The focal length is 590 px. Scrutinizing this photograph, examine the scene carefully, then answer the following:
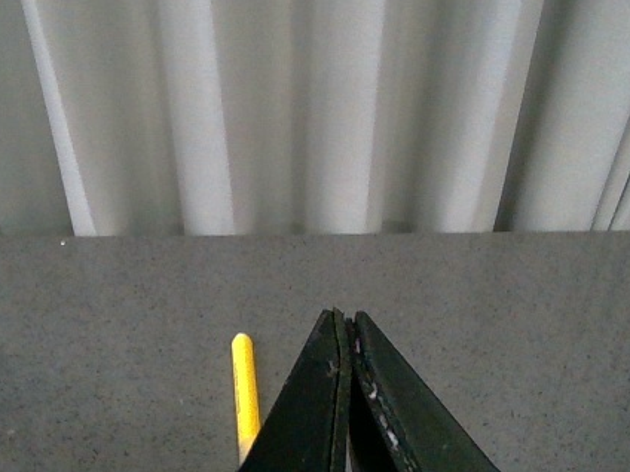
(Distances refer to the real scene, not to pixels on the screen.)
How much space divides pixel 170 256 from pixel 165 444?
222 mm

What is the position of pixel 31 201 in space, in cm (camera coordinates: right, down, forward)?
(-31.3, -3.9, 63.4)

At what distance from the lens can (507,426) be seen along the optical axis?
0.432m

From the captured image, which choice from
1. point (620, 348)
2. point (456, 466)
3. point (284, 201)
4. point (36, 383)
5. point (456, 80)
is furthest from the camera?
point (284, 201)

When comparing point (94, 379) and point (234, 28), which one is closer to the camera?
point (94, 379)

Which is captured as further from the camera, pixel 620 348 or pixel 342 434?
pixel 620 348

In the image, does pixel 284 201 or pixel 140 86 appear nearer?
pixel 140 86

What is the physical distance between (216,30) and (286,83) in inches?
4.47

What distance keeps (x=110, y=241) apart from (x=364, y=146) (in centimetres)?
27.8

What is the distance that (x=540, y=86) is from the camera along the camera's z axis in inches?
22.56

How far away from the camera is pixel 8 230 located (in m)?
0.624

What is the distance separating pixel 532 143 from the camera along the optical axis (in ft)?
1.981

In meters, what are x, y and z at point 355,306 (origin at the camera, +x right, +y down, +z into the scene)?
(0.035, 0.061, 0.530)

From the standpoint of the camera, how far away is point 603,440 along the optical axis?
425 millimetres

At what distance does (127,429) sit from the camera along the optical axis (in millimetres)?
415

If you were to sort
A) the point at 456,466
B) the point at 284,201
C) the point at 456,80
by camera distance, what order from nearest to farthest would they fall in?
the point at 456,466 → the point at 456,80 → the point at 284,201

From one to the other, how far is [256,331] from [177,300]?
0.274 feet

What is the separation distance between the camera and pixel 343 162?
1.921 feet

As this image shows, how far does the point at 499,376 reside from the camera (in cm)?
46.9

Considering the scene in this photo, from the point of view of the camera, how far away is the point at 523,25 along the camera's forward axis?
49.0 centimetres

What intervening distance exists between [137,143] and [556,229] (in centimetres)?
45.0

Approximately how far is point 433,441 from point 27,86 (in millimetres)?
607

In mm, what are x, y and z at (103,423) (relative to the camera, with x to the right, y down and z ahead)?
(-150, 133, 420)
